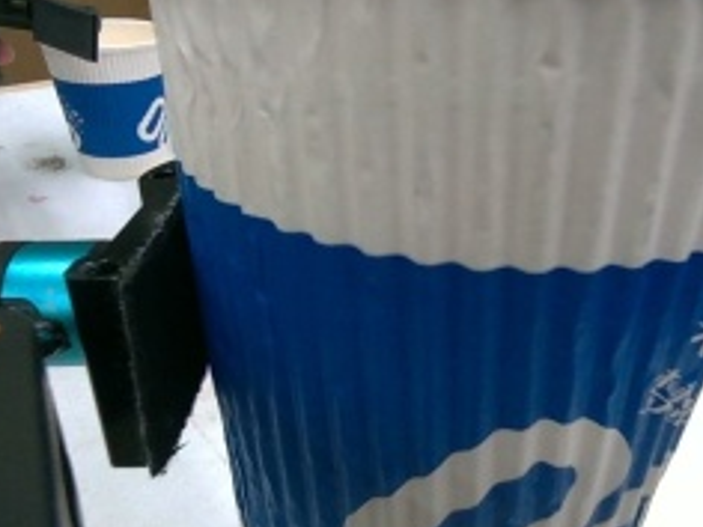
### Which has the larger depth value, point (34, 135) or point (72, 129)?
point (34, 135)

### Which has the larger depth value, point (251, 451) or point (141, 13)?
point (141, 13)

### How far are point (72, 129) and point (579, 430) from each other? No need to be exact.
43 cm

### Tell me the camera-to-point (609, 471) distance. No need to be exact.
7 cm

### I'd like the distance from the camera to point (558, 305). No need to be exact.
6 cm

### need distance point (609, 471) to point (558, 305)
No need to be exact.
3 cm

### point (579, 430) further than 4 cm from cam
yes

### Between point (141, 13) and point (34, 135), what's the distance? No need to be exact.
159 cm

